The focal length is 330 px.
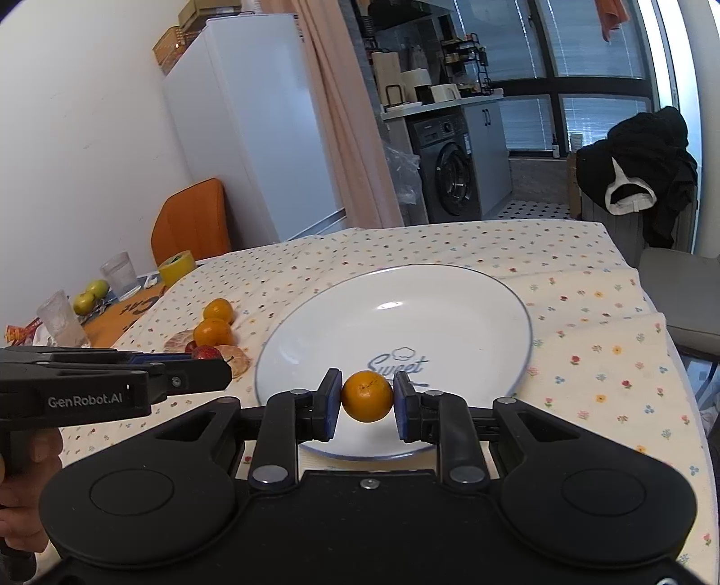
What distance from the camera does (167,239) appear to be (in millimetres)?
1213

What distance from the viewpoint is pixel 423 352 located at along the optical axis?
10.35 inches

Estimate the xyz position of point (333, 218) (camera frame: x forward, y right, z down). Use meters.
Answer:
(1.270, -0.140, -0.309)

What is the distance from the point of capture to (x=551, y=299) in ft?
0.90

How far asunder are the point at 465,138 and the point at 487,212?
57.4 centimetres

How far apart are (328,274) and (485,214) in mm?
2042

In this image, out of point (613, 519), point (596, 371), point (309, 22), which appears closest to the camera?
point (613, 519)

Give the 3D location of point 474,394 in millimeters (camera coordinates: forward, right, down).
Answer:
(206, 69, 63)

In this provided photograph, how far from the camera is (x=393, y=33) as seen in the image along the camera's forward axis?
198.4cm

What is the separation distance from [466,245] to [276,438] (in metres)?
0.39

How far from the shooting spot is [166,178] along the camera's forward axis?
1204 mm

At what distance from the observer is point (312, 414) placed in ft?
0.32

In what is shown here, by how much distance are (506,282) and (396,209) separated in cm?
113.0

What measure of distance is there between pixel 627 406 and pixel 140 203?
1.58 metres

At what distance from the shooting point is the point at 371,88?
4.249 feet

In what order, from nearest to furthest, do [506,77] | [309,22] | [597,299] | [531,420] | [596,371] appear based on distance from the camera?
[531,420] < [596,371] < [597,299] < [309,22] < [506,77]

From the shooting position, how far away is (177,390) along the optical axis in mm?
142

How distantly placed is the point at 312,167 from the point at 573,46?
2.20 meters

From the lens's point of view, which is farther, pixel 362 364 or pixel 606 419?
pixel 362 364

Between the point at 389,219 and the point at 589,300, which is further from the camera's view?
the point at 389,219

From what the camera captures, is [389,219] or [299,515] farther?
[389,219]

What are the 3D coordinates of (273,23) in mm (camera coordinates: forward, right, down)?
(874, -346, -993)

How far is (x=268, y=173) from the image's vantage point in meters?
1.02
